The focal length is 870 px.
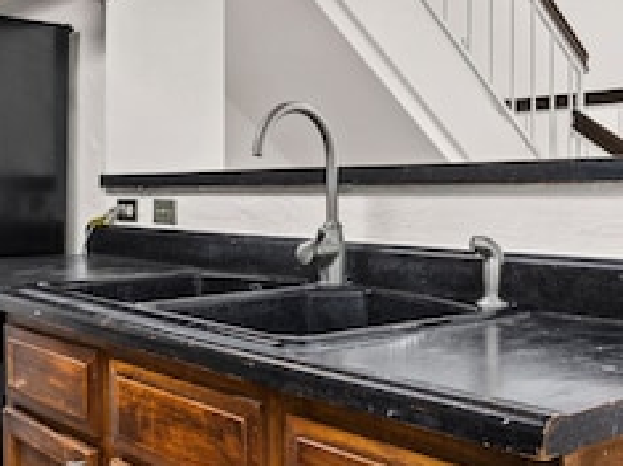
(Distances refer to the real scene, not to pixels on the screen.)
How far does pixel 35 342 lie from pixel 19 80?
127cm

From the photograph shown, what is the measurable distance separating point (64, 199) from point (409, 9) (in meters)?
1.50

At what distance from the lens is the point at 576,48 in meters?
3.89

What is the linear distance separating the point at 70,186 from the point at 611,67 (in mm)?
4183

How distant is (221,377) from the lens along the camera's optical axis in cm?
128

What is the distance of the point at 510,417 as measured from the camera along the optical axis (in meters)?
0.91

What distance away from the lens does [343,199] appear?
1980 mm

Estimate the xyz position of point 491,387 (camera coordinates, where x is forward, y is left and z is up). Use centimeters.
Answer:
(101, -19, -17)

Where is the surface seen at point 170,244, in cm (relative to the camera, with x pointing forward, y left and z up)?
(244, 40, -3)

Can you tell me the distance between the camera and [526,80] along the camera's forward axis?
4.63 metres

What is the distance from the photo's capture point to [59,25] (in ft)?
9.23

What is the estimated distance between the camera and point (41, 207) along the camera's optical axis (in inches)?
109

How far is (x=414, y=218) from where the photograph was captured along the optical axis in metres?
1.83

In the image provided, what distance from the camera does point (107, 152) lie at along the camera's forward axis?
2817mm

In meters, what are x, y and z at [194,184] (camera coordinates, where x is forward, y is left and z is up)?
(2.42, 0.34, 0.14)

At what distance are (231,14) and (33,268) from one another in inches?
59.5

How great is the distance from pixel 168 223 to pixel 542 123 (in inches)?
90.4
